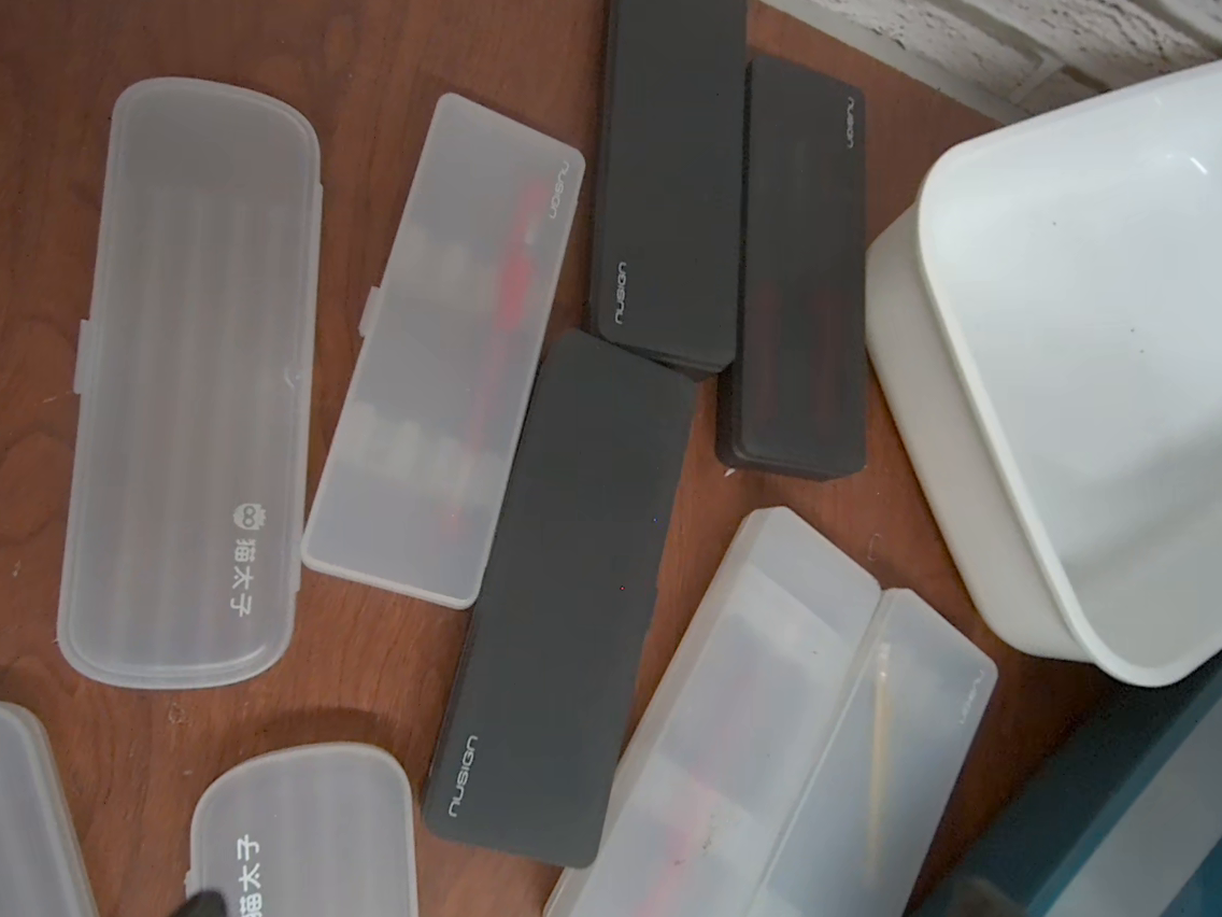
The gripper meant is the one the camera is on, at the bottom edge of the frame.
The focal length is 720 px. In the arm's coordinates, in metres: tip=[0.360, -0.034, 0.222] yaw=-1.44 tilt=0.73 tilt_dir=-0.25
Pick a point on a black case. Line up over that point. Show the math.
Black case: at (565, 605)
Where the gripper would land: (436, 733)
Offset right in the picture: about 0.048 m
Offset up in the picture: about 0.045 m
Picture right, in the arm's axes = (cos(yaw), sin(yaw)) = (cos(-1.44), sin(-1.44)) = (0.130, -0.991)
Picture up, in the arm's axes = (-sin(yaw), cos(yaw)) = (0.991, 0.130)
Move = offset right * picture right + offset up * picture up = 0.048 * (0.130, -0.991) + 0.045 * (0.991, 0.130) = (0.051, -0.042) m
Goal = tip + move = (0.360, -0.034) + (0.051, -0.042) = (0.411, -0.076) m
Distance to move = sqrt(0.051^2 + (-0.042)^2) = 0.066 m
Lined up already (within 0.02 m)? 0.066 >= 0.02, so no
